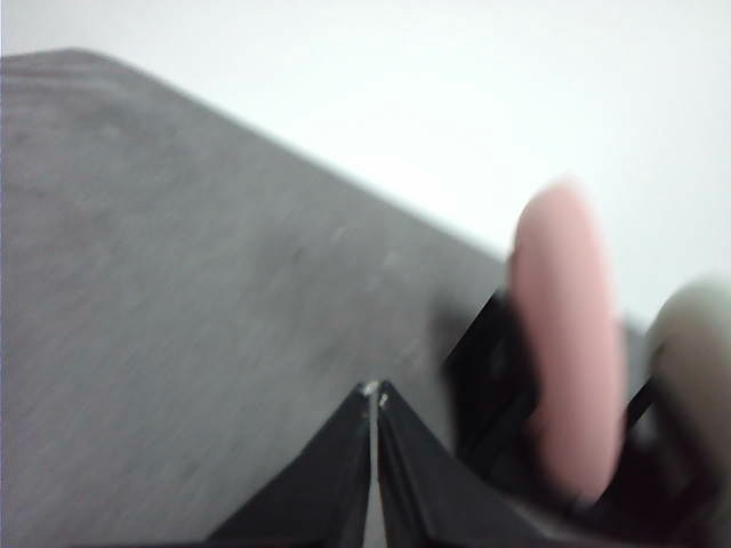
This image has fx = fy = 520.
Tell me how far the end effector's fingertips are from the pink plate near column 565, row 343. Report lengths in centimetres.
20 cm.

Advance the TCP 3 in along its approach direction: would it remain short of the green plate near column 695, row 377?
Yes.

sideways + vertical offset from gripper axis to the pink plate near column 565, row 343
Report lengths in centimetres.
11 cm to the right and 7 cm down.

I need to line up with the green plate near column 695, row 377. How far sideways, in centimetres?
22 cm to the right.

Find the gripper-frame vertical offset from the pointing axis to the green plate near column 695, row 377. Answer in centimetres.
12 cm down.

